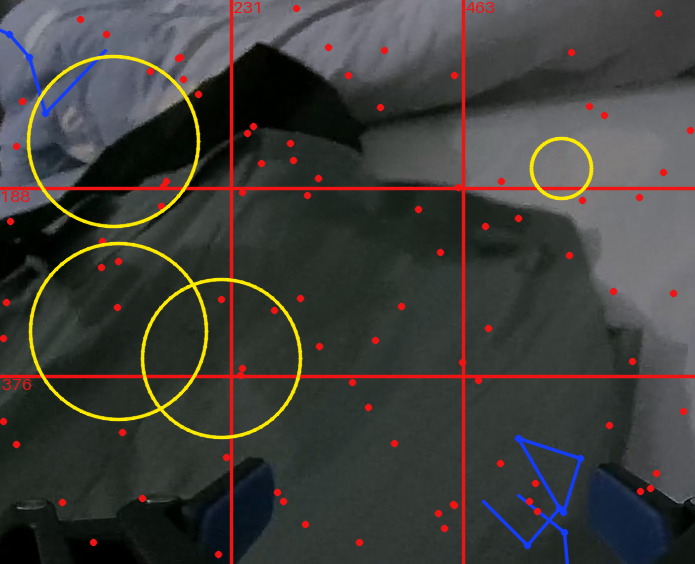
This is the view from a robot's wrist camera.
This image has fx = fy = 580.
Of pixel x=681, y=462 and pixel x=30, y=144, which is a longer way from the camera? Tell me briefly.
Pixel x=30, y=144, it's more distant.
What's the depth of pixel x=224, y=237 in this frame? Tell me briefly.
It's roughly 0.372 m from the lens.
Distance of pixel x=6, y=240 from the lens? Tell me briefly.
Approximately 0.520 m.
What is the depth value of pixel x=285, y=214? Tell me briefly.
That's 0.376 m.
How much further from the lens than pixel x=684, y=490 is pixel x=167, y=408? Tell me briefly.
0.101 m, approximately.
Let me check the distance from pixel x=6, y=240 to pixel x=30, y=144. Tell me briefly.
~0.410 m
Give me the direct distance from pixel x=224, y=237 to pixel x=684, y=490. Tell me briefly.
About 0.297 m, straight-line.
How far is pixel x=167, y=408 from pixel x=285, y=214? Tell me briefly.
Around 0.143 m, point to point.
